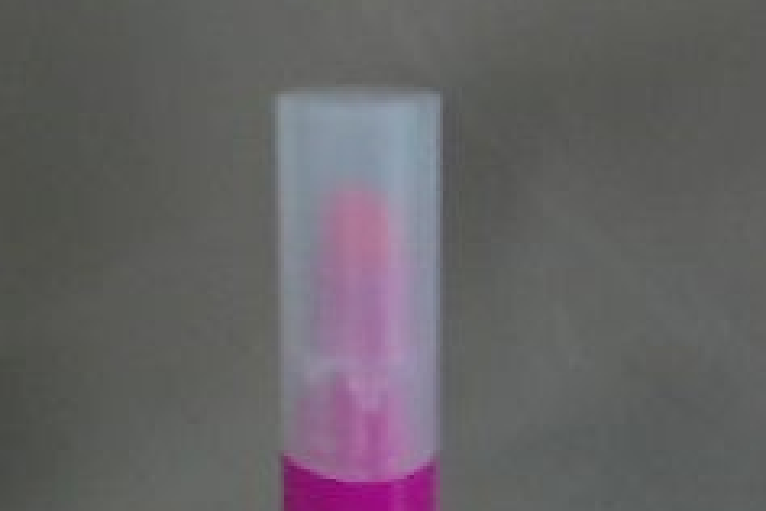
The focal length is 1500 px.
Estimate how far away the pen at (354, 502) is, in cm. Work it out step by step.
True size ≈ 1.4 cm
Edges: (286, 502), (434, 502)
Apparent size = 434 − 286 = 148 px
Distance from the camera = focal length × true size ÷ apparent size = 1500 × 1.4 ÷ 148 = 14.2 cm
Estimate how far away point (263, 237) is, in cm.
22.7
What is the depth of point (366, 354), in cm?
14.1
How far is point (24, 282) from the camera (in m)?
0.228
